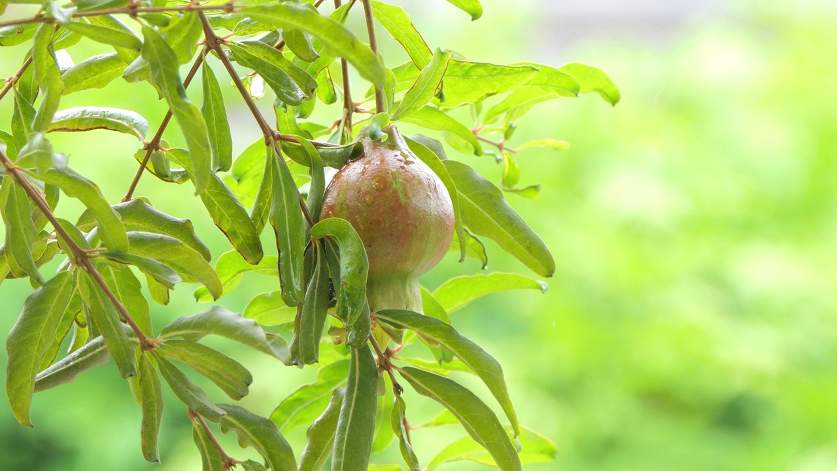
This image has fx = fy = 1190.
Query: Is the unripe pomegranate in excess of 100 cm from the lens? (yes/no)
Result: no
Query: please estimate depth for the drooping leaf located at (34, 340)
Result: Somewhere near 47.0 cm.
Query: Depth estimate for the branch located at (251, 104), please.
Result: 46.5 cm from the camera.
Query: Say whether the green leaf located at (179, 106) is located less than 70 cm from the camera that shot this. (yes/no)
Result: yes
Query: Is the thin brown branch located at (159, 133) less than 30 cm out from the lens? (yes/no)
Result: no
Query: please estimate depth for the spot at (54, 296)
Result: 47.8 cm or so.
